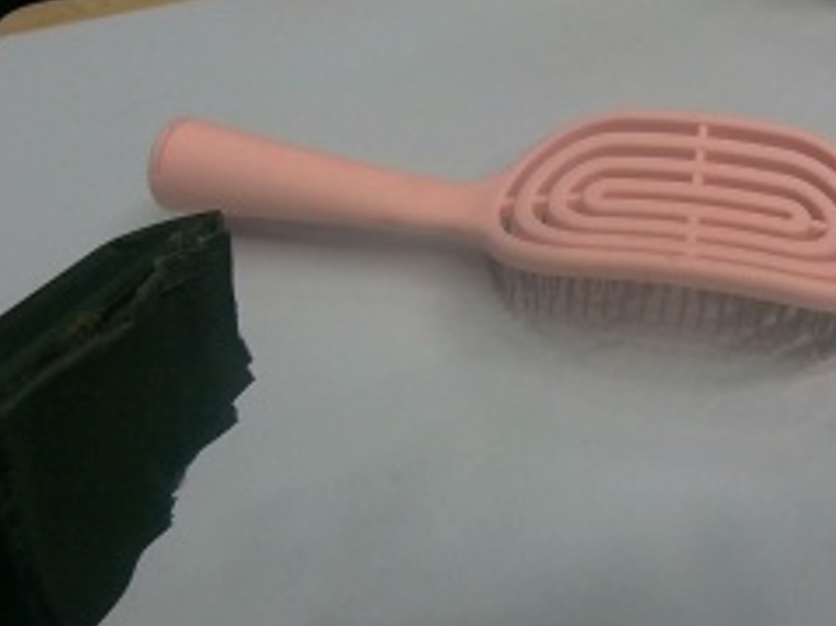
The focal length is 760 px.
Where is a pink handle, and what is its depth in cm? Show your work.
Pixel: (232, 173)
Edges: (152, 159), (488, 201)
Span in pixels = √((488 - 152)² + (201 - 159)²) = 339 px
Actual span ≈ 10.6 cm
Depth = focal length · actual span / span in pixels = 760 · 10.6 / 339 = 23.8 cm
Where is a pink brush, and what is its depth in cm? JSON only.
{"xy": [704, 225], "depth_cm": 19.7}
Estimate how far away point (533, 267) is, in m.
0.201
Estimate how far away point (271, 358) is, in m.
0.212
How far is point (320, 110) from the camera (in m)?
0.313
